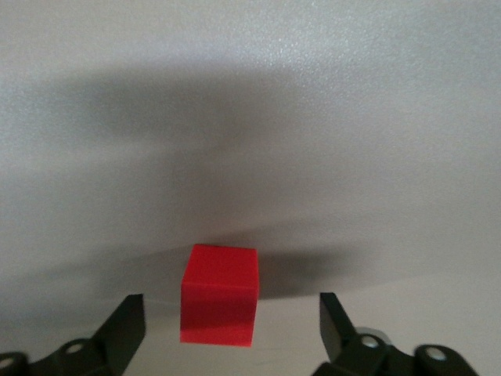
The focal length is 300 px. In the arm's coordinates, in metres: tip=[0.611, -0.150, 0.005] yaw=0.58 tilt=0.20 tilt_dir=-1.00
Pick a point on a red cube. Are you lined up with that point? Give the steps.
Red cube: pixel (219, 294)
Spot straight below the gripper: (232, 299)
Offset right in the picture: about -0.003 m
Offset up in the picture: about 0.019 m
Picture right, in the arm's axes = (cos(yaw), sin(yaw)) = (cos(0.58), sin(0.58)) = (0.836, 0.548)
Picture up, in the arm's axes = (-sin(yaw), cos(yaw)) = (-0.548, 0.836)
Move = offset right * picture right + offset up * picture up = -0.003 * (0.836, 0.548) + 0.019 * (-0.548, 0.836) = (-0.013, 0.014) m
New position = tip + move = (0.611, -0.150) + (-0.013, 0.014) = (0.598, -0.136) m
Length of the move = sqrt((-0.013)^2 + 0.014^2) = 0.019 m
Lined up (within 0.02 m)? 0.019 < 0.02, so yes
